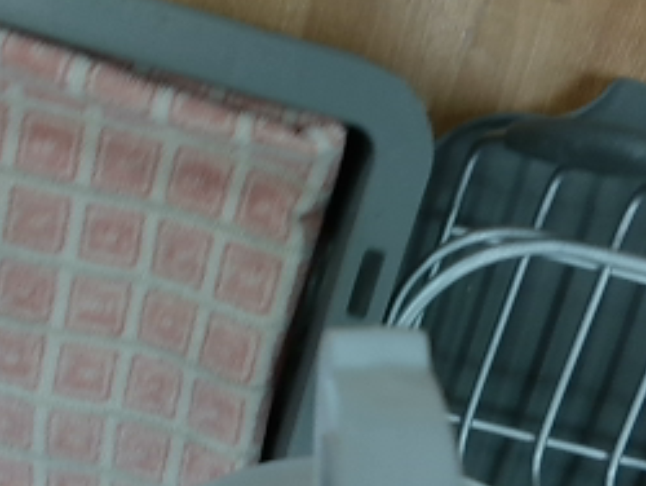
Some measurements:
What's the depth to pixel (125, 190)? [millimeters]
Depth: 237 millimeters.
From the viewpoint of this shot, is pixel (520, 298) under 600 millimeters away? Answer yes or no.
Yes.
whats closer to the camera pixel (525, 71) or pixel (277, 50)
Pixel (277, 50) is nearer the lens.
Please compute the straight-line distance between pixel (520, 298) and pixel (525, 71). [millimeters]
I'd say 93 millimeters.
Give the 3D distance separating pixel (277, 50) and pixel (257, 236). [millimeters]
Straight line: 57 millimeters.
Judge whether pixel (562, 314) lies more than 200 millimeters away from the camera. Answer yes or no.
Yes.
Tell me the distance from the viewpoint to pixel (629, 316). [millimeters]
About 324 millimeters from the camera.
